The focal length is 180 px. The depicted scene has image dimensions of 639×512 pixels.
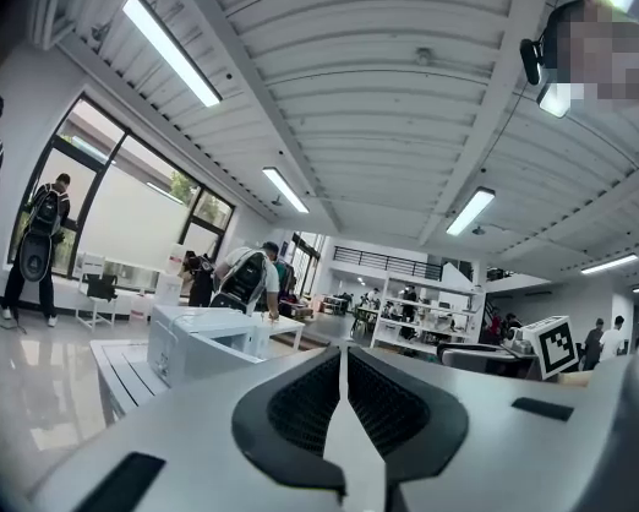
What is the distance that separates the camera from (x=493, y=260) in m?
3.143

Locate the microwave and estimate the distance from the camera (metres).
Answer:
[205, 339], 0.526 metres

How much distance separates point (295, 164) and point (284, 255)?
135.64 inches

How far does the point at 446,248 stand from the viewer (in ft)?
11.906

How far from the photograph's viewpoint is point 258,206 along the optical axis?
4477mm

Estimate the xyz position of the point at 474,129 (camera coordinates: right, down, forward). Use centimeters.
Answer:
(132.6, -115.1, 111.0)

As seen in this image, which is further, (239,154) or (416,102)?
(239,154)

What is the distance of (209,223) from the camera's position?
381.0 centimetres

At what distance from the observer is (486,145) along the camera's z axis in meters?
1.038

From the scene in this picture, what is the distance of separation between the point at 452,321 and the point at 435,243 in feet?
5.874

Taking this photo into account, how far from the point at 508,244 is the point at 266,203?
18.416 ft

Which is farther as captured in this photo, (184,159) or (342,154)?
(184,159)

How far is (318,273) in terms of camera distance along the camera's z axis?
5652 millimetres

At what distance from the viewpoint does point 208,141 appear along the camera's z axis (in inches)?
97.41

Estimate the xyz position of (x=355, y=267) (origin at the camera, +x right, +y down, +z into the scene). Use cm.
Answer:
(107.6, 35.2, 545.0)

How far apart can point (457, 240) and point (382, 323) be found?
243.8 cm

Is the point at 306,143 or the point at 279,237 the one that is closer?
the point at 306,143

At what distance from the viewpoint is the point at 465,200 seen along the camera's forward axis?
2087 millimetres
